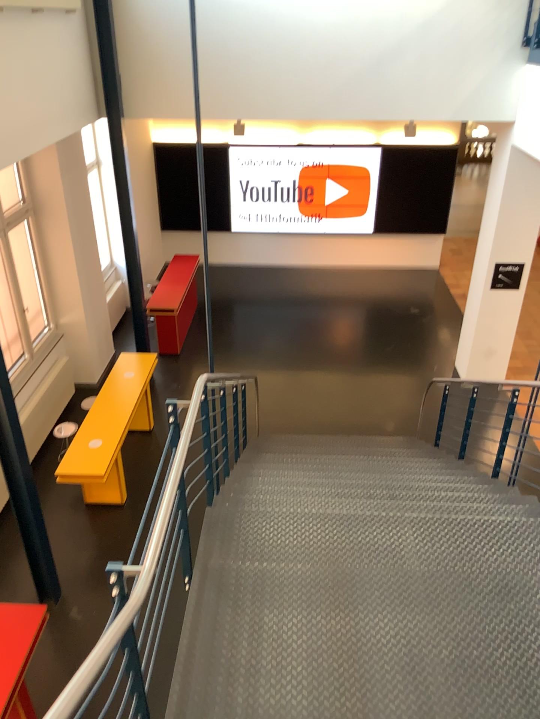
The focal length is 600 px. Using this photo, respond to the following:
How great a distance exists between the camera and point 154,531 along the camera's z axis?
206cm

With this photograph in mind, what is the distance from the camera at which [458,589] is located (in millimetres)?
2934

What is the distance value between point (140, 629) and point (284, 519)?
1389 millimetres

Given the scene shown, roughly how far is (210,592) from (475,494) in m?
2.02

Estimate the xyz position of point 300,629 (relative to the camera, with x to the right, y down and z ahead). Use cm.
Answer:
(15, 128, 275)

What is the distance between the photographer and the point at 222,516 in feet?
11.3

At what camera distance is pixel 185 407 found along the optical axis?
260 cm

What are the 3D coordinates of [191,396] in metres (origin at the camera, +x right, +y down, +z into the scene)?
(-0.34, 0.20, 2.64)

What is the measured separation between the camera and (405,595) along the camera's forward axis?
9.53 ft

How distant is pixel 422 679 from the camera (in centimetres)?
254

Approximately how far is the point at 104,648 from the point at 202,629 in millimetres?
1510

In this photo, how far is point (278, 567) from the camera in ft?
10.0

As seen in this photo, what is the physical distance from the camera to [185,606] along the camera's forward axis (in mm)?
2824

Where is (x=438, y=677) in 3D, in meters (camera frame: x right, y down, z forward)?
(0.73, 1.39, 2.55)

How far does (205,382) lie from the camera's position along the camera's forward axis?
2842mm

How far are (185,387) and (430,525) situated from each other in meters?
1.64
